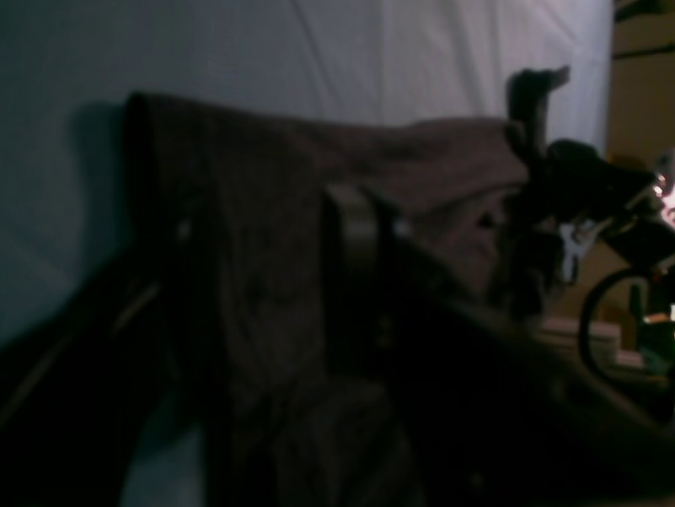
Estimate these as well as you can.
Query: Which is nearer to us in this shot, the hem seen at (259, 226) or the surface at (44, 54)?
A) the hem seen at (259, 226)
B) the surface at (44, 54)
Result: B) the surface at (44, 54)
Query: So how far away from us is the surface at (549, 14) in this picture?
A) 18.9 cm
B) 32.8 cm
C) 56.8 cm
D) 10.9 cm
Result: C) 56.8 cm
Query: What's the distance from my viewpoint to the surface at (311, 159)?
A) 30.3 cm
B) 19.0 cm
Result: B) 19.0 cm
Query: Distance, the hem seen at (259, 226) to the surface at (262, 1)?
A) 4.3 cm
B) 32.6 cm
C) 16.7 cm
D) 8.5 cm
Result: D) 8.5 cm
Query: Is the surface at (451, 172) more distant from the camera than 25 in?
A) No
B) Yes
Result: A) No
